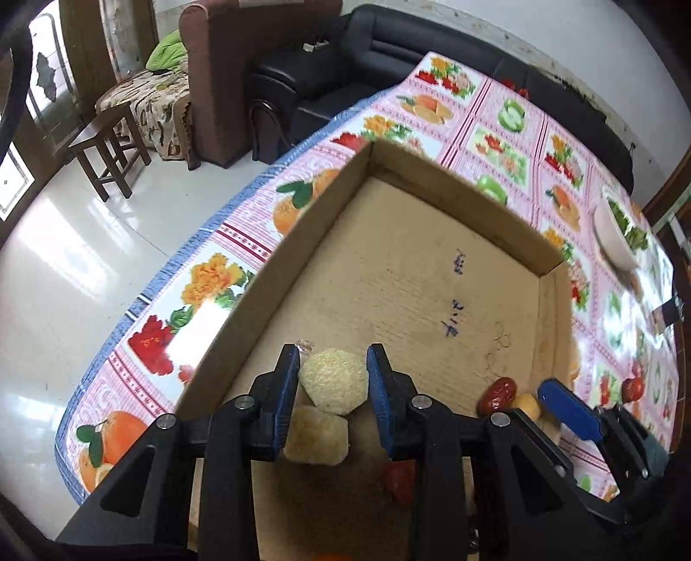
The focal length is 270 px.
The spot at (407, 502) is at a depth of 93mm.
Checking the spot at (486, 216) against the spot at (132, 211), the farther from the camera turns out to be the spot at (132, 211).
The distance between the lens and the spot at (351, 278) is 170mm.
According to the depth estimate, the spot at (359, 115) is 265mm from the camera.
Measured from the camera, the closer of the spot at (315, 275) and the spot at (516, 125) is the spot at (315, 275).
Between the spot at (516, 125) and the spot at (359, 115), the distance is 270mm.
